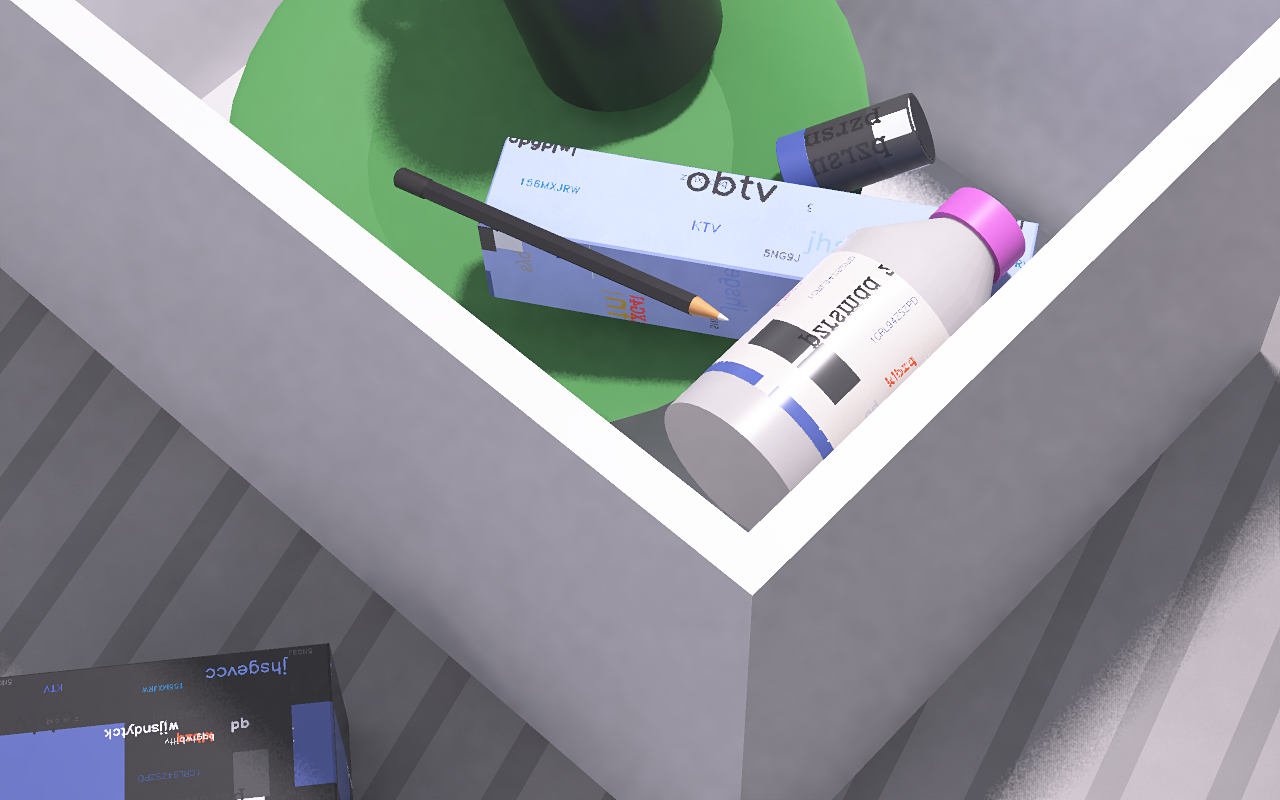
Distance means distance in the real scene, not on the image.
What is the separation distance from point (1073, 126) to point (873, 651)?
0.798 feet

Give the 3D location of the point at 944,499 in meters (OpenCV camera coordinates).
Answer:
(0.091, 0.030, 0.771)

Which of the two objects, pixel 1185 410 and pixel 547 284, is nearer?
pixel 547 284

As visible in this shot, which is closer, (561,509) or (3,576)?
(561,509)

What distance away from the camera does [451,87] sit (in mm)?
966

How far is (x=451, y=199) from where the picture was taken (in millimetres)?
868

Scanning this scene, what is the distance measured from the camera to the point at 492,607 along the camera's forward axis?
0.849 metres

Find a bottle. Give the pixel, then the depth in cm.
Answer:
(837, 350), 78.1 cm

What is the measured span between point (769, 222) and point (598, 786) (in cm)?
20.3

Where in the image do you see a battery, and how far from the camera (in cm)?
(859, 147), 89.1 cm

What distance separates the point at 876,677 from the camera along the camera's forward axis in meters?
0.836

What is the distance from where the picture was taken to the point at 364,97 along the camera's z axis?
0.966 metres

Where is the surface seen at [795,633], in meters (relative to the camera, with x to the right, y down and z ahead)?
(0.044, 0.066, 0.736)

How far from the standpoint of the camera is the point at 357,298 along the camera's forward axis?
75.0cm

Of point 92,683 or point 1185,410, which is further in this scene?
point 1185,410

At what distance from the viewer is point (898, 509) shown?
0.740 meters

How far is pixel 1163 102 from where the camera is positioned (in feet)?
2.971

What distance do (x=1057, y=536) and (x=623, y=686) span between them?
190 millimetres

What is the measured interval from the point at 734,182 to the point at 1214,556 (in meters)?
0.229
